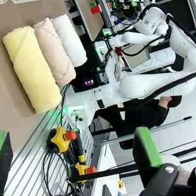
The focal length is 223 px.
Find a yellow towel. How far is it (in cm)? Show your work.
Pixel: (32, 68)
Edge pixels: (15, 28), (49, 109)
Apparent span = √((49 - 15)² + (109 - 28)²) = 88 px
Actual span ≈ 21.1 cm
Depth = focal length · actual span / apparent span = 223 · 21.1 / 88 = 53.5 cm
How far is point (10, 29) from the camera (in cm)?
57.9
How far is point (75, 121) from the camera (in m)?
1.044
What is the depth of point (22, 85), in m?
0.547
